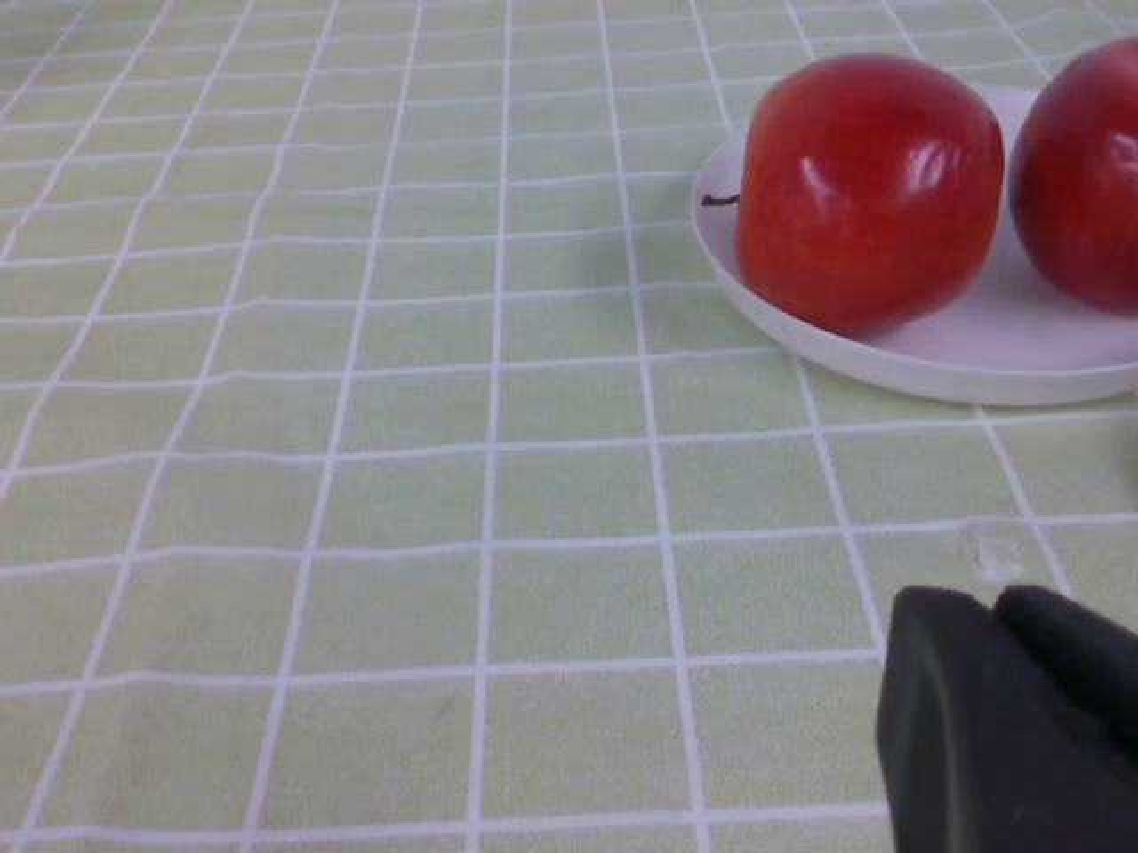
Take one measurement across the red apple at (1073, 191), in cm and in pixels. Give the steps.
True span ≈ 7.0 cm
Edge pixels: (1073, 63), (1073, 295)
Span in pixels = 295 − 63 = 232 px
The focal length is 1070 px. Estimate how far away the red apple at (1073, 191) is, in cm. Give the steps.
Distance from the camera = focal length × true span / span in pixels = 1070 × 7.0 / 232 = 32.3 cm
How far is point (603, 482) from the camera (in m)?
0.307
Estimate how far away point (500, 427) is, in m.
0.327
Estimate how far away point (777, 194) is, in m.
0.302
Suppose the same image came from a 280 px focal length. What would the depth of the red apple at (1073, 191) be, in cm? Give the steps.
Distance from the camera = focal length × true span / span in pixels = 280 × 7.0 / 232 = 8.4 cm
